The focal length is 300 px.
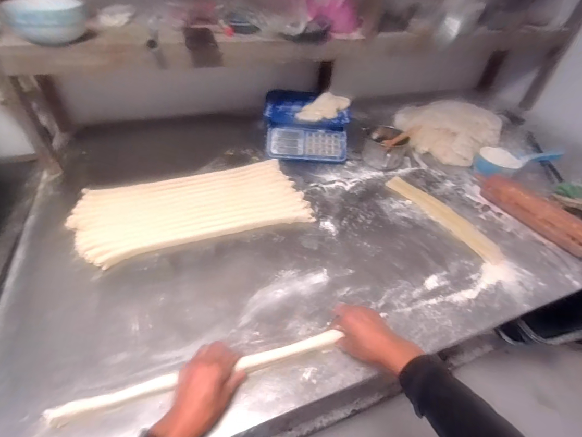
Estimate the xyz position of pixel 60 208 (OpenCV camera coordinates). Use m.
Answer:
(-0.595, -0.026, 0.777)

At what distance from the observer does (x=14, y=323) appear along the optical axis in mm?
549

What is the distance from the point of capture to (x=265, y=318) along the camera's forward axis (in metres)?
0.60

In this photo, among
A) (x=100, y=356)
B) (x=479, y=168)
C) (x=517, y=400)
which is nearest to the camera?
(x=100, y=356)

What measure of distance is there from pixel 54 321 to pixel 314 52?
988 mm

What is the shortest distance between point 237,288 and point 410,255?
1.423 feet

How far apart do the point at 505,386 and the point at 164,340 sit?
1.68m

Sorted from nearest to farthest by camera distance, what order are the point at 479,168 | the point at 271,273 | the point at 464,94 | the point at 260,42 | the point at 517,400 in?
the point at 271,273
the point at 260,42
the point at 479,168
the point at 517,400
the point at 464,94

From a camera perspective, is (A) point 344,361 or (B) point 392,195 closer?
(A) point 344,361

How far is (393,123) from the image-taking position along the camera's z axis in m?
1.26

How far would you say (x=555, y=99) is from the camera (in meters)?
1.42

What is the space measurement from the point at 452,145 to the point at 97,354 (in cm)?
121.2

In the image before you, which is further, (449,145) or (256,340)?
(449,145)

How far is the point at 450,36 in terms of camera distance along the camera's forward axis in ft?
3.55

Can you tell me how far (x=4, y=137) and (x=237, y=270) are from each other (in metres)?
1.29

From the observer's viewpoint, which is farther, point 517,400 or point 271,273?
point 517,400

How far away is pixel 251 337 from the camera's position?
1.864 feet

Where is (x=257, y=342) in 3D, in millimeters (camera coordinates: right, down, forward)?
(-63, 231, 562)

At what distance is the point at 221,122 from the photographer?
1.19 metres

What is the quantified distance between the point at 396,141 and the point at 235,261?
2.274 ft

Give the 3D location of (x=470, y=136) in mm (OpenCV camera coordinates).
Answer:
(686, -312, 1152)

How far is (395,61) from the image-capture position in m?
1.17

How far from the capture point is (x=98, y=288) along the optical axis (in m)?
0.62
